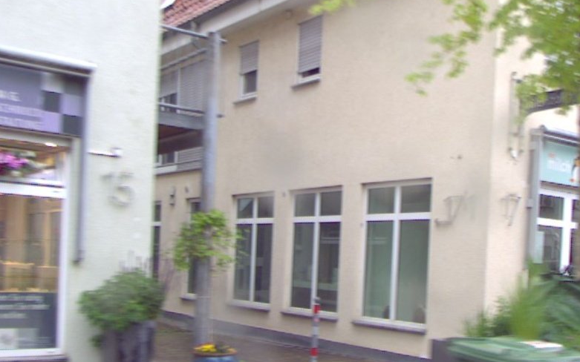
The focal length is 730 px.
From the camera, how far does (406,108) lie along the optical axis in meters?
10.5

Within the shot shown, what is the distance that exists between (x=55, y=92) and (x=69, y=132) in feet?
1.20

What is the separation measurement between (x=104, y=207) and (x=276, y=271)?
225 inches

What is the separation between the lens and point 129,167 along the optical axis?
747 centimetres

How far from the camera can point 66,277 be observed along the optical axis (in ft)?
23.0

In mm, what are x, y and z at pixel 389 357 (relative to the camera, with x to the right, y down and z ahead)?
(1404, 2388, 10071)

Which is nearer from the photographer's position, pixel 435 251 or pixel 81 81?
pixel 81 81

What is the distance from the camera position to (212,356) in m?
7.89

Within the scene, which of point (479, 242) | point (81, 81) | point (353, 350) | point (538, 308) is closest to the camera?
point (538, 308)

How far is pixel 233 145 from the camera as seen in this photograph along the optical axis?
14187 mm

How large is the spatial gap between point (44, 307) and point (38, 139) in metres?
1.55

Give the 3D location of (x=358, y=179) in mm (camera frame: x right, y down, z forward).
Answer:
(1036, -7, 11179)

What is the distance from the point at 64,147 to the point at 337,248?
17.2ft

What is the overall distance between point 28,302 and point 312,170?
5993mm

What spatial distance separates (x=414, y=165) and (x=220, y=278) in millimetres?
5378

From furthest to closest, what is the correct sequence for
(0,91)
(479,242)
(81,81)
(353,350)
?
(353,350) → (479,242) → (81,81) → (0,91)

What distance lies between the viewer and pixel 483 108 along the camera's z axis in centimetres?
936

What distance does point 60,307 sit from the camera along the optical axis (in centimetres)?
701

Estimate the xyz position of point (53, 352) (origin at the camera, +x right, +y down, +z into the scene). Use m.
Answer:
(-2.27, 1.58, 6.90)

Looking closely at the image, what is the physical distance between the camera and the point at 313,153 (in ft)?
39.7

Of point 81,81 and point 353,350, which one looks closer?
point 81,81

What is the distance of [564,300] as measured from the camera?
467 cm

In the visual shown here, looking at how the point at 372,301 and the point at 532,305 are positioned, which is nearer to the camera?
the point at 532,305
